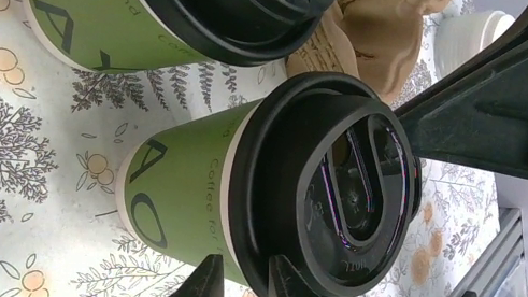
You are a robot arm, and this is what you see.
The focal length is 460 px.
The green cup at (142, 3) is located 8.2 centimetres from the end effector's fingertips.
